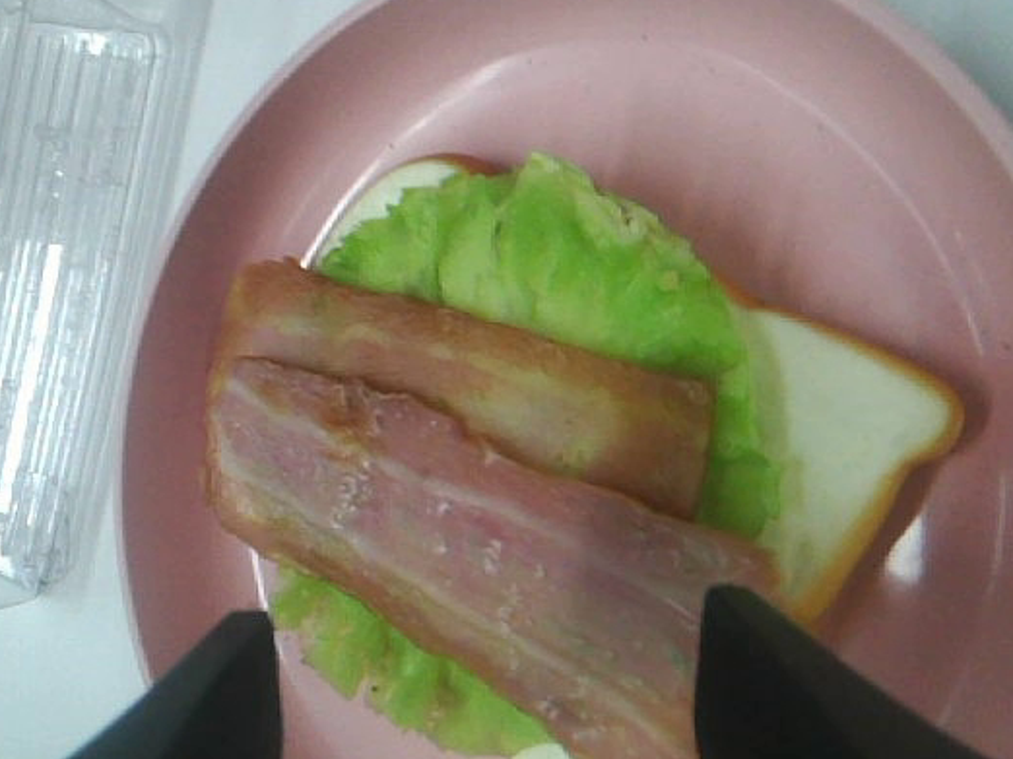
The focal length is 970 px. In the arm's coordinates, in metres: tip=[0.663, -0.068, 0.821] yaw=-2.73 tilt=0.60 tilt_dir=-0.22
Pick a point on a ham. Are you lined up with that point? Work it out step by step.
Ham: at (490, 548)
Going straight down, the gripper lands at: (613, 592)
Offset right in the image: about -0.025 m
Offset up in the image: about 0.005 m
Image right, in the arm's axes = (cos(yaw), sin(yaw)) = (cos(-2.73), sin(-2.73)) = (-0.916, -0.400)
Image up, in the arm's axes = (-sin(yaw), cos(yaw)) = (0.400, -0.916)
Move = offset right * image right + offset up * image up = -0.025 * (-0.916, -0.400) + 0.005 * (0.400, -0.916) = (0.025, 0.005) m
Target = tip + move = (0.663, -0.068) + (0.025, 0.005) = (0.688, -0.063) m
Length of the move = sqrt(0.025^2 + 0.005^2) = 0.025 m
Lined up (within 0.02 m)? 0.025 >= 0.02, so no
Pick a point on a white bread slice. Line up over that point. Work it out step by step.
White bread slice: at (839, 422)
Going straight down, the gripper lands at: (613, 592)
Offset right in the image: about 0.035 m
Offset up in the image: about 0.030 m
Image right, in the arm's axes = (cos(yaw), sin(yaw)) = (cos(-2.73), sin(-2.73)) = (-0.916, -0.400)
Image up, in the arm's axes = (-sin(yaw), cos(yaw)) = (0.400, -0.916)
Move = offset right * image right + offset up * image up = 0.035 * (-0.916, -0.400) + 0.030 * (0.400, -0.916) = (-0.020, -0.041) m
Target = tip + move = (0.663, -0.068) + (-0.020, -0.041) = (0.643, -0.109) m
Length of the move = sqrt((-0.020)^2 + (-0.041)^2) = 0.046 m
Lined up already (within 0.02 m)? 0.046 >= 0.02, so no
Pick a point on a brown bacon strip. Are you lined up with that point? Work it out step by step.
Brown bacon strip: at (490, 367)
Going straight down, the gripper lands at: (613, 592)
Offset right in the image: about -0.030 m
Offset up in the image: about 0.039 m
Image right, in the arm's axes = (cos(yaw), sin(yaw)) = (cos(-2.73), sin(-2.73)) = (-0.916, -0.400)
Image up, in the arm's axes = (-sin(yaw), cos(yaw)) = (0.400, -0.916)
Move = offset right * image right + offset up * image up = -0.030 * (-0.916, -0.400) + 0.039 * (0.400, -0.916) = (0.043, -0.024) m
Target = tip + move = (0.663, -0.068) + (0.043, -0.024) = (0.706, -0.092) m
Length of the move = sqrt(0.043^2 + (-0.024)^2) = 0.049 m
Lined up (within 0.02 m)? 0.049 >= 0.02, so no
